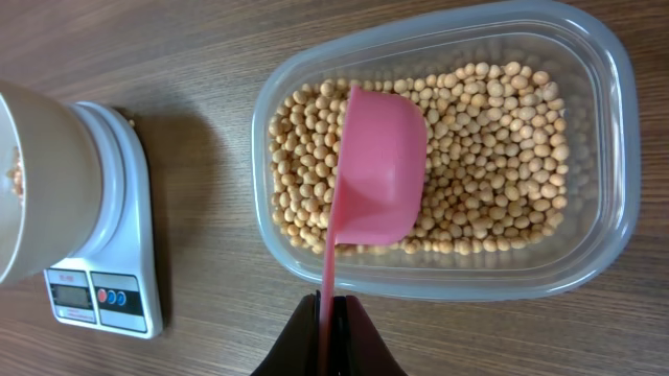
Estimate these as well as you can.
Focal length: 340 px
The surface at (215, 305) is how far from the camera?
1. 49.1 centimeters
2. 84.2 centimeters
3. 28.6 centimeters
3

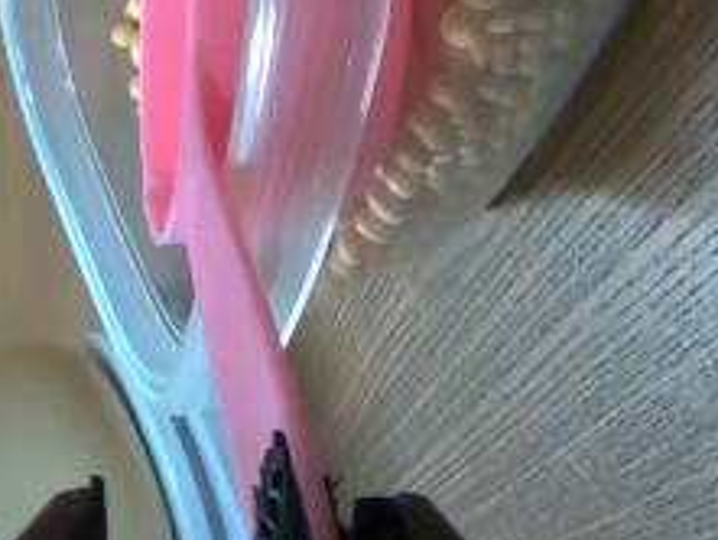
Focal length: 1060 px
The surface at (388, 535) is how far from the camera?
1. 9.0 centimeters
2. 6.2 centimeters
1

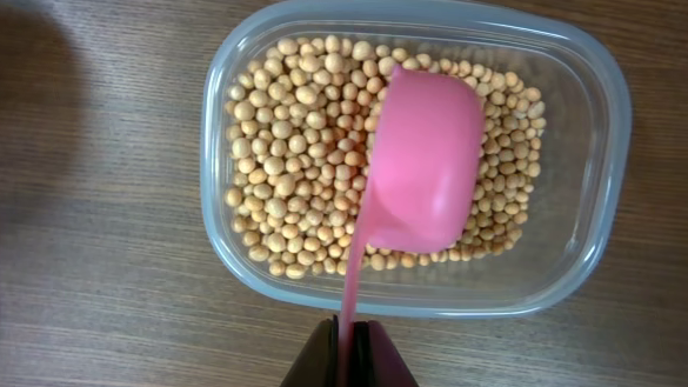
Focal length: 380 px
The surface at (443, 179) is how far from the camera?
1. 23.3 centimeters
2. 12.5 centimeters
2

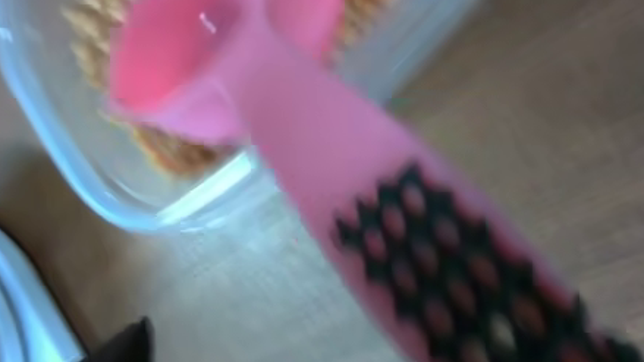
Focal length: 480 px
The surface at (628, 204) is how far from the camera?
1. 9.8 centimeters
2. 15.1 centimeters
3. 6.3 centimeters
2

